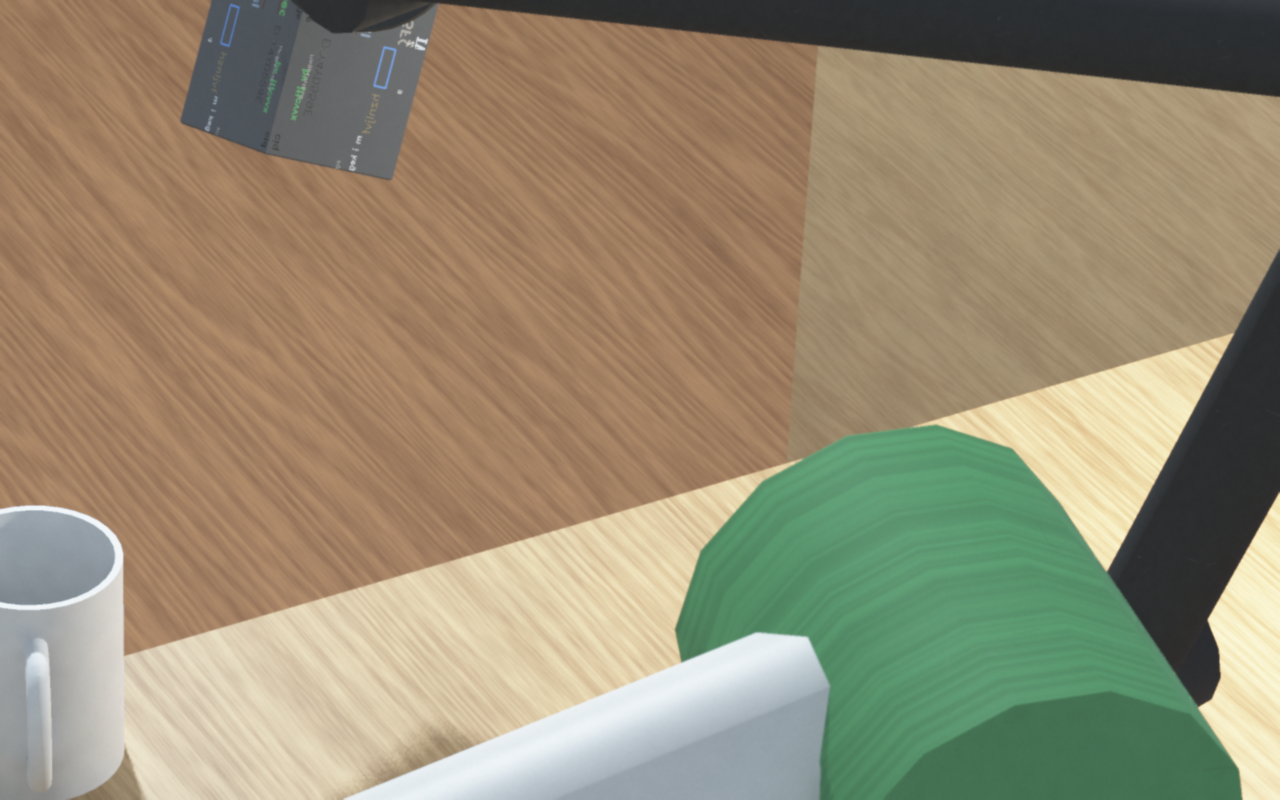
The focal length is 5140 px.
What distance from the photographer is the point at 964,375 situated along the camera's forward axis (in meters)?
3.62

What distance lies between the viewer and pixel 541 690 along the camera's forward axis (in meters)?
2.26

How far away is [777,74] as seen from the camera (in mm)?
4628

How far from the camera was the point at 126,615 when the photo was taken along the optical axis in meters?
3.88

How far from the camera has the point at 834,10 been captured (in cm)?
182.9

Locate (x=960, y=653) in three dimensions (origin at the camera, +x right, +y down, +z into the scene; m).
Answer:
(0.076, 0.060, 1.223)

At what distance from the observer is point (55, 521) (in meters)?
2.18

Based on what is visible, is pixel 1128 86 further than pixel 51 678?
Yes

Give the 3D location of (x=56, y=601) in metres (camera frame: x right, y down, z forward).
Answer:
(-0.250, 0.086, 2.202)

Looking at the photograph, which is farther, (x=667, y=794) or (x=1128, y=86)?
(x=1128, y=86)

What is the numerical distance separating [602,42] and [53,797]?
2.55 meters

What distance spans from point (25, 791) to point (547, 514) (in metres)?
1.87

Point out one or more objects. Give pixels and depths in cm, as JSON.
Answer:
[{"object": "mug", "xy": [59, 653], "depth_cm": 213.2}]

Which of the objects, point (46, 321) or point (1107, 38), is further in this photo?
point (46, 321)

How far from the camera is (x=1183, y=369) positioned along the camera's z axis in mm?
2501

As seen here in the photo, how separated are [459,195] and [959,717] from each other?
127.34 inches

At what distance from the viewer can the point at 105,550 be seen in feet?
7.12

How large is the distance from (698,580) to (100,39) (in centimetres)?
337.9
